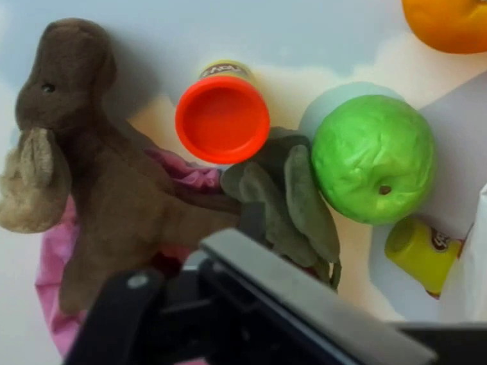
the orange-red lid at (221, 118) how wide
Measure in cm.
Something like 5.5 cm.

